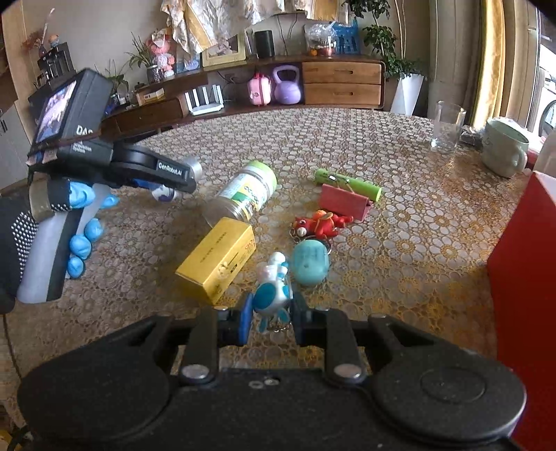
Find the distance between point (386, 278) and point (422, 157). In cm, please. Digits only. 24.6
Let me know the depth of point (327, 213). In cm, please. Digits only. 24.5
Find the distance between point (422, 157) and the camera. In cm, please. Digits only. 33.8
distance from camera to point (386, 278) in cm? Digits only. 20.3
Point (132, 288) is how far from the camera in cm? Digits only. 22.3
Estimate, in the real 3D scene, the distance from point (327, 213) to point (283, 362). In cm, please. Digits only. 14.3
Tell me which of point (452, 198) and point (283, 362) is more distant from the lens. point (452, 198)
For the log: distance between point (452, 198) and point (132, 288) in cm? Digits only. 37.6
